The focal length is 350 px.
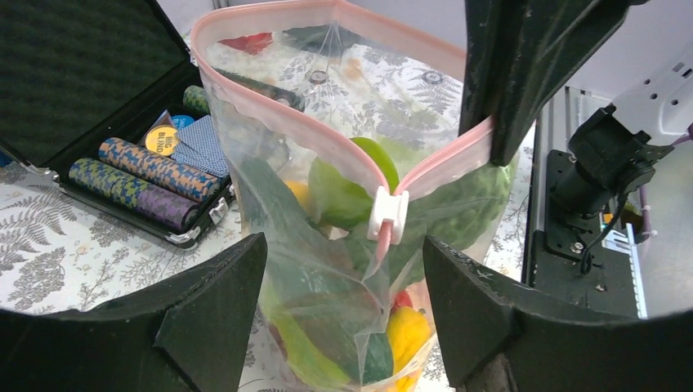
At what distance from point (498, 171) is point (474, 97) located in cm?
3.4

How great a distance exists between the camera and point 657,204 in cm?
51.6

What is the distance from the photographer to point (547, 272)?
17.17 inches

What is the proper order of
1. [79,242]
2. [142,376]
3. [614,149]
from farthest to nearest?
[79,242], [614,149], [142,376]

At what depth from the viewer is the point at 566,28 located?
0.390 feet

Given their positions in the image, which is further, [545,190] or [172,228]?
[545,190]

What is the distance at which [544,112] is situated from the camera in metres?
0.637

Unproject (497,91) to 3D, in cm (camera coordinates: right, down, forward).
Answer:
(5.3, -3.8, 12.3)

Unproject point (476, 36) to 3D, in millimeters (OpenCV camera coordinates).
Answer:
(43, -55, 117)

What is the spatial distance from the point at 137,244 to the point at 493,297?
1.484 ft

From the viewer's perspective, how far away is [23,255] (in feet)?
1.343

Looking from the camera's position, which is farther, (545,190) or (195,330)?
(545,190)

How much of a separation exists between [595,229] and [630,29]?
379 mm

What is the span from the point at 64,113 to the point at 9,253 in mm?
186

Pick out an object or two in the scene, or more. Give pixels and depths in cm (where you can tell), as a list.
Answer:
- green fruit [348,192]
- pink zipper [277,111]
- white slider [386,216]: 10.5 cm
- open black case [99,106]: 49.2 cm

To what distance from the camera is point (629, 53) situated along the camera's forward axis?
61.6 centimetres

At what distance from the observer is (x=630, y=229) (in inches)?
19.10

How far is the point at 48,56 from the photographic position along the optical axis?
44.3 centimetres
